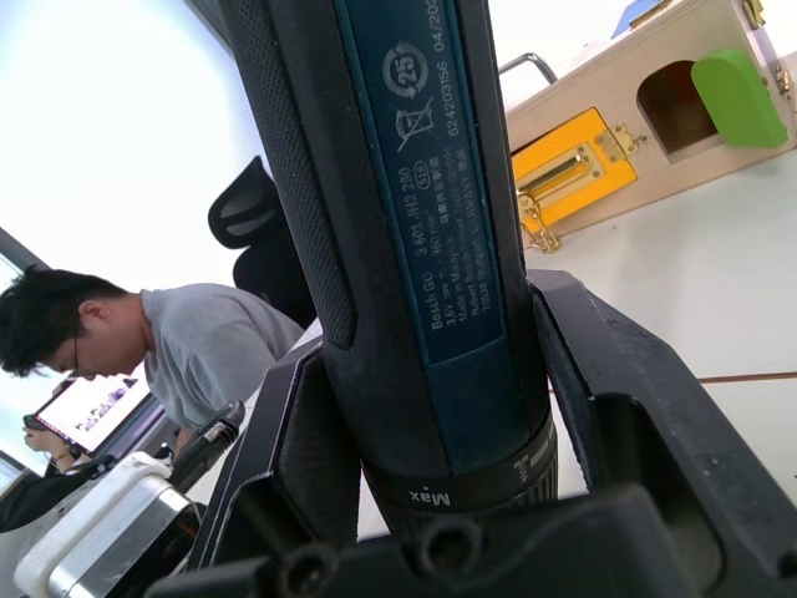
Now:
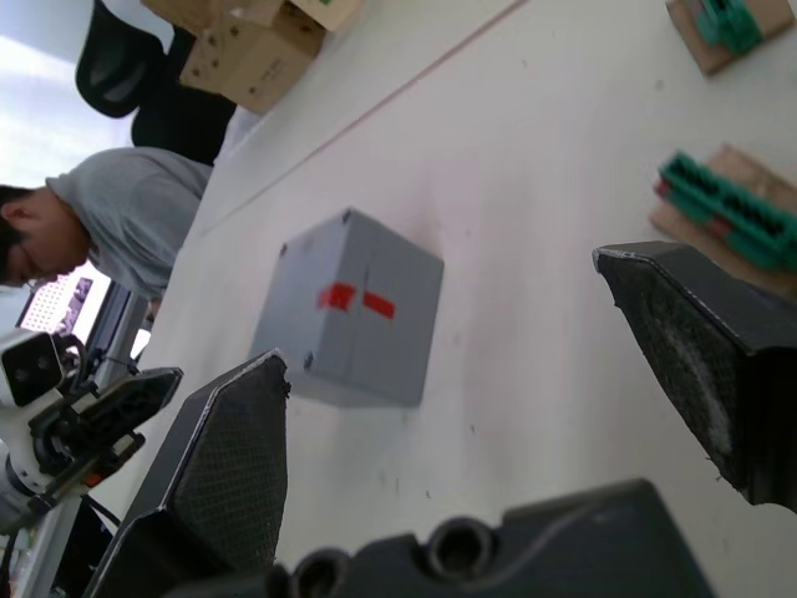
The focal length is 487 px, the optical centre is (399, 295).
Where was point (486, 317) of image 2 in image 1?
out of view
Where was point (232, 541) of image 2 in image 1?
on the gripper
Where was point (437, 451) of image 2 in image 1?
out of view
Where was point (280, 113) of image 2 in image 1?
hidden
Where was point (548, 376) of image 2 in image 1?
out of view
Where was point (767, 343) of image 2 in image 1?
on the gripper
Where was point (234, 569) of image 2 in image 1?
on the gripper
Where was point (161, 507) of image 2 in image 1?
on the gripper
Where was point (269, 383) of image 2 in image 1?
on the gripper
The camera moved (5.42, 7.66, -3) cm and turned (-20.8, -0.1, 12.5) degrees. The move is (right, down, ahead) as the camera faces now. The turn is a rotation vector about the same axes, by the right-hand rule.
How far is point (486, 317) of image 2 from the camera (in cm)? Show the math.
In image 1: out of view, so can't triangulate
Depth by eye: about 21.0 cm
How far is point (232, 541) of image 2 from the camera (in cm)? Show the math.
In image 1: it moves with the camera, so can't triangulate
Depth by eye: about 6.8 cm
